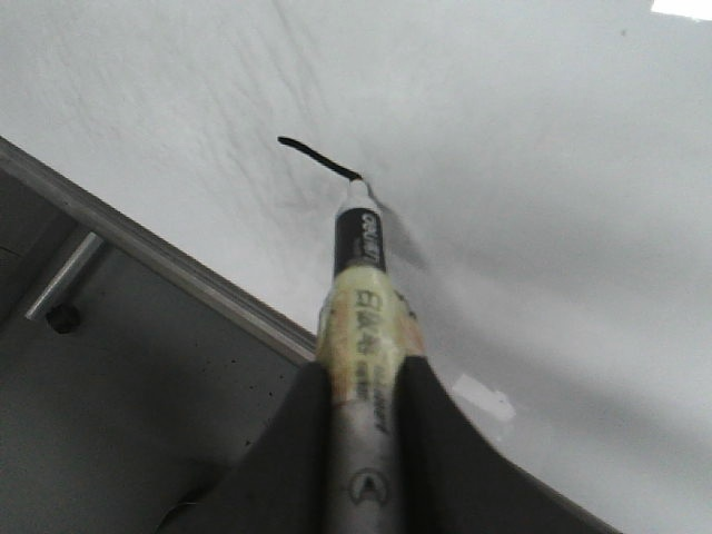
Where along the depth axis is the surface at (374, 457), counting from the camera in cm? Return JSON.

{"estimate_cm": 9.2}

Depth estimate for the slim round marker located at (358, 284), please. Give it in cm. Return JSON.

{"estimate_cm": 13.1}

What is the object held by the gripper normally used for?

Writing or drawing

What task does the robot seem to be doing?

Drawing a line on a whiteboard

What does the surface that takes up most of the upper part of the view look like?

It is a smooth, whitish board with faint grey smudges and a metal-looking edge.

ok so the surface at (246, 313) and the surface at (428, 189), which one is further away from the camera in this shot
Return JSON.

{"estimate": "surface at (246, 313)"}

